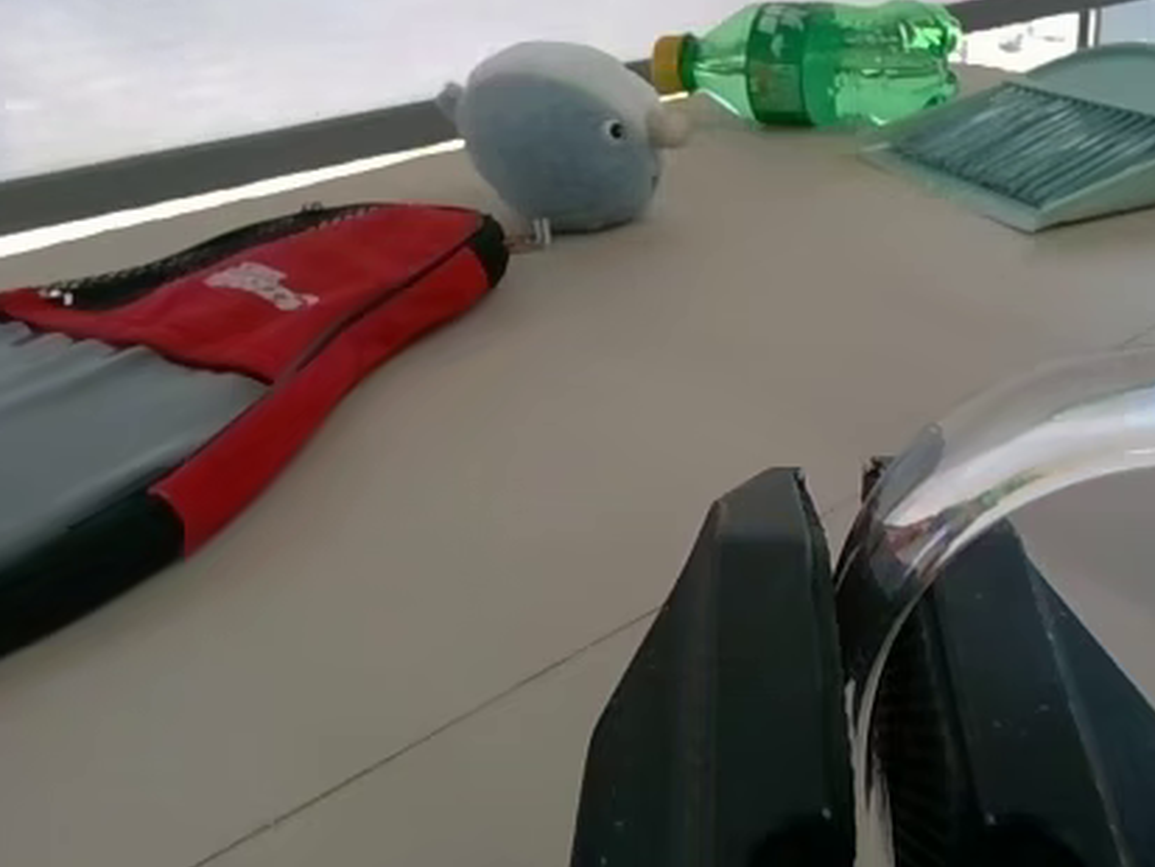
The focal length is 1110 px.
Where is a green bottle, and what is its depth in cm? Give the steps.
Location: (823, 65)
Endpoints: (652, 67), (946, 61)
Apparent size = sqrt((946 - 652)^2 + (67 - 61)^2) = 294 px
Real size ≈ 15.3 cm
Depth = focal length * real size / apparent size = 1110 * 15.3 / 294 = 57.8 cm
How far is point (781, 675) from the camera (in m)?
0.07
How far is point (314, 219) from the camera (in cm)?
38.3
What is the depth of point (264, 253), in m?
0.34
